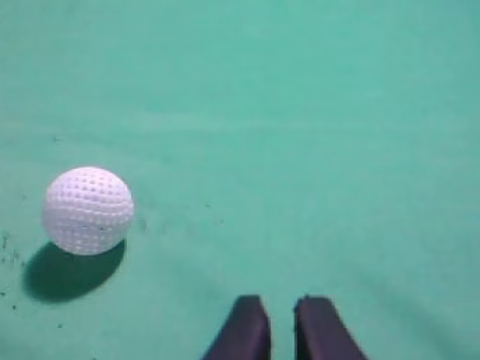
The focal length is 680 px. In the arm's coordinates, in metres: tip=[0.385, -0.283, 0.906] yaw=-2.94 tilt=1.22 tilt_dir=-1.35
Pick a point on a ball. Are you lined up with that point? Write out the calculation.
Ball: pixel (90, 211)
Where the gripper would land if it went straight down: below the picture
Gap right in the picture ≈ -0.083 m
Gap up in the picture ≈ 0.123 m
Picture right, in the arm's axes = (cos(yaw), sin(yaw)) = (cos(-2.94), sin(-2.94)) = (-0.980, -0.200)
Picture up, in the arm's axes = (-sin(yaw), cos(yaw)) = (0.200, -0.980)
Move = gap right · picture right + gap up · picture up = -0.083 · (-0.980, -0.200) + 0.123 · (0.200, -0.980) = (0.106, -0.104) m
New position = tip + move = (0.385, -0.283) + (0.106, -0.104) = (0.491, -0.387) m
Distance to move = √(0.106² + (-0.104)²) = 0.148 m
Lined up (within 0.02 m)? 0.148 ≥ 0.02, so no
